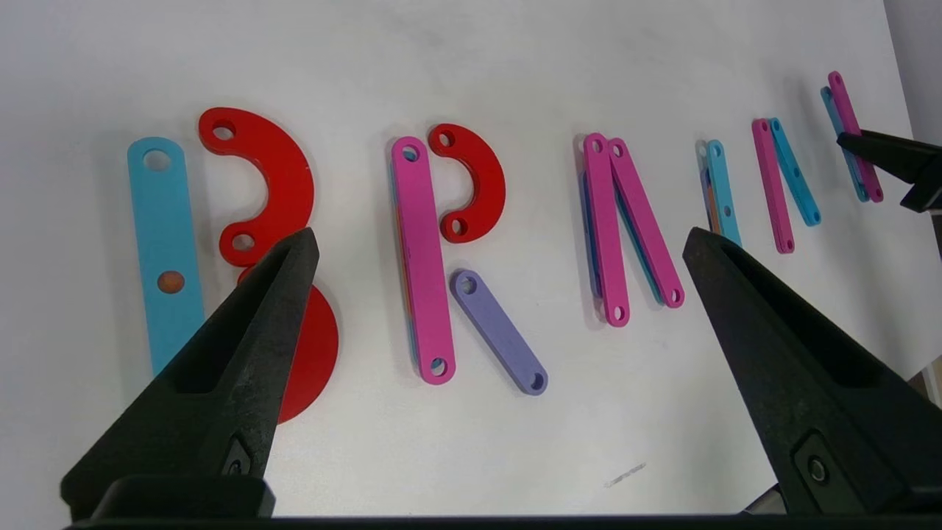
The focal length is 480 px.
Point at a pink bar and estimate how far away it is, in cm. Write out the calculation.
Pixel: (427, 291)
Opposite edges: (407, 137), (437, 383)
Apparent span = √((437 - 407)² + (383 - 137)²) = 248 px
Real span ≈ 13.0 cm
Distance = focal length × real span / apparent span = 480 × 13.0 / 248 = 25.2 cm
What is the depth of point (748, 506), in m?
0.371
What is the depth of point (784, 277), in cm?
43.7
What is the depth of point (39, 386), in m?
0.178
